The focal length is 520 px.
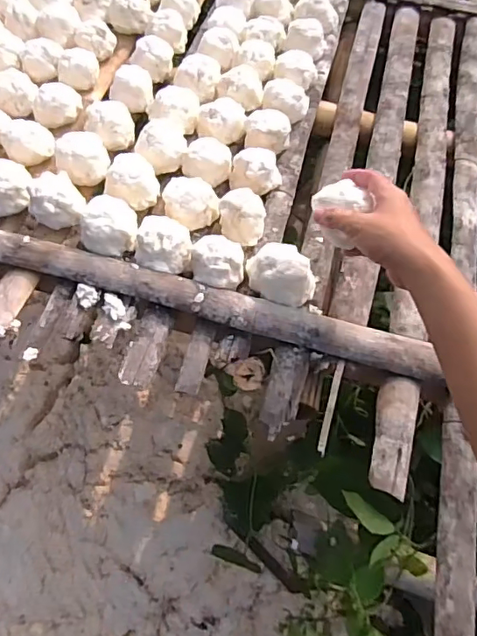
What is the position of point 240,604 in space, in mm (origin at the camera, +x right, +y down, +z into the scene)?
(-7, 555, 1115)

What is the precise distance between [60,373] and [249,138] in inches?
28.83

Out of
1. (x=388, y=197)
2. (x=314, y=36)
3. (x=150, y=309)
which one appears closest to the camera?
(x=388, y=197)

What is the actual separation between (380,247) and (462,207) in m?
0.32

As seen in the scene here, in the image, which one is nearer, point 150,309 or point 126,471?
point 150,309

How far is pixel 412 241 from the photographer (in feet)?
1.57

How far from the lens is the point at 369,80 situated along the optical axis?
0.89 m

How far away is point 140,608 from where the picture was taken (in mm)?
1090

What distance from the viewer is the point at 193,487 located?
114.1 cm

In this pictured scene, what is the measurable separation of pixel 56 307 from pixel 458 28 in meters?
0.90

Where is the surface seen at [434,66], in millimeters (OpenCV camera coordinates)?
(339, -447, 904)

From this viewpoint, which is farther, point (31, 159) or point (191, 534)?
point (191, 534)

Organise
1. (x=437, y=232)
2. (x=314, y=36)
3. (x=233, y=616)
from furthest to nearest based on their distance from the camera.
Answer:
(x=233, y=616)
(x=314, y=36)
(x=437, y=232)

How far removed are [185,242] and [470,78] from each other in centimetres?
61.2

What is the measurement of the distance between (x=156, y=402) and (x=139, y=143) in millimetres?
621

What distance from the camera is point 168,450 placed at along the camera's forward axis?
1160 millimetres

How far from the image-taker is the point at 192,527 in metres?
1.12

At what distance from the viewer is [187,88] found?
77.8 centimetres

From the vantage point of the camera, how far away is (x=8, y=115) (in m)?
0.76

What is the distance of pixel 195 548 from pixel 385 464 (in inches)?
25.75

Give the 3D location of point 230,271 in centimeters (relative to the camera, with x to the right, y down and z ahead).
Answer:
(-1.4, -6.2, 64.9)

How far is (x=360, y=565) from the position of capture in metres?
0.73
